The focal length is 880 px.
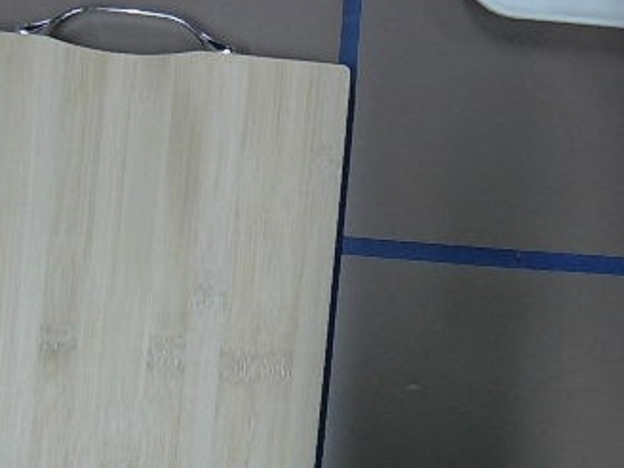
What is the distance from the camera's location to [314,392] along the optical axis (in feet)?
1.551

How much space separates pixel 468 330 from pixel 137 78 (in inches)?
8.76

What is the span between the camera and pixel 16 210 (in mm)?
472

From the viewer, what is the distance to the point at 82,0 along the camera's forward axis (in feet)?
1.552

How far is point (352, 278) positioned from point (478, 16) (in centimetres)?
15.6

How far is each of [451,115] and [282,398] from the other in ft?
0.583

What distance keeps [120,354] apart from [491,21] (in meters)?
0.267

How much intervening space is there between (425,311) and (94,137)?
0.655 ft

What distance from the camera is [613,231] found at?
1.557ft

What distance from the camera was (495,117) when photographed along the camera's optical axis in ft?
1.553

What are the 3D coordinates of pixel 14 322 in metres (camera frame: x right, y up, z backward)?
(-0.159, -0.047, -0.473)

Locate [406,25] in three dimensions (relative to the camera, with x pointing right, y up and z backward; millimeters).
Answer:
(50, 111, -472)

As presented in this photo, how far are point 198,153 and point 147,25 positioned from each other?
7.3cm

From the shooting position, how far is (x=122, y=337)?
0.472 meters

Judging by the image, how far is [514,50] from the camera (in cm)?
47.3

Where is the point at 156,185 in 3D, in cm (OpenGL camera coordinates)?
(-8.2, 2.6, -47.1)

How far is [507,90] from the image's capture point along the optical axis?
0.473 metres

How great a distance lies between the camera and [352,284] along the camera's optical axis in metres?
0.476
